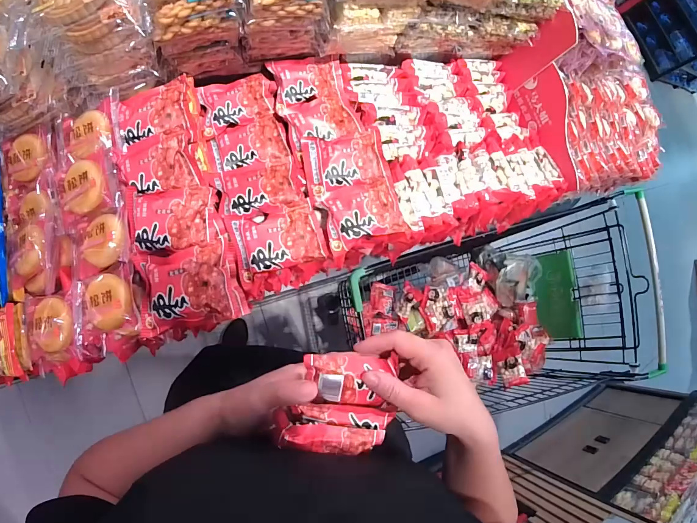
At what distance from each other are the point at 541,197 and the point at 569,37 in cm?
25.6

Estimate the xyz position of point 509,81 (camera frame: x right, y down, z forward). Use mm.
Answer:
(278, -315, 551)

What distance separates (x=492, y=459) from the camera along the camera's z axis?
321 millimetres

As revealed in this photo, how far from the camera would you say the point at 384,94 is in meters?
0.498

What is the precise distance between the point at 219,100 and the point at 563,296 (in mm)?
1024

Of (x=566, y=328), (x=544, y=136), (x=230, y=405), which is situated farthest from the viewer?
(x=566, y=328)

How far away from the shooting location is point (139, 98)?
0.332 m

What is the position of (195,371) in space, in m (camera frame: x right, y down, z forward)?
(-0.604, 0.425, 1.339)

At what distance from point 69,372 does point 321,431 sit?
0.940 feet

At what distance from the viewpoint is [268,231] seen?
15.06 inches

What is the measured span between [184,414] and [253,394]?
95 mm

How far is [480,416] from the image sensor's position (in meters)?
0.314

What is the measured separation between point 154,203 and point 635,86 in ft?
3.604

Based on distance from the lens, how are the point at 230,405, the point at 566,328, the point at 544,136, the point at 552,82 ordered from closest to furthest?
the point at 230,405 < the point at 552,82 < the point at 544,136 < the point at 566,328

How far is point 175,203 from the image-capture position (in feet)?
1.087

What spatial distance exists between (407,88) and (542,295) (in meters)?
0.805

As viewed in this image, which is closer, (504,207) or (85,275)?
(85,275)

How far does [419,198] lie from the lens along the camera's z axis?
1.504 ft

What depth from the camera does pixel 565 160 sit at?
499 mm

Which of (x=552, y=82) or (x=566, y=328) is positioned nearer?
(x=552, y=82)

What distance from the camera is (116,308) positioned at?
11.90 inches

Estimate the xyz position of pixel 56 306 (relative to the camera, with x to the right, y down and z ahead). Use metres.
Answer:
(-0.281, 0.038, 0.277)
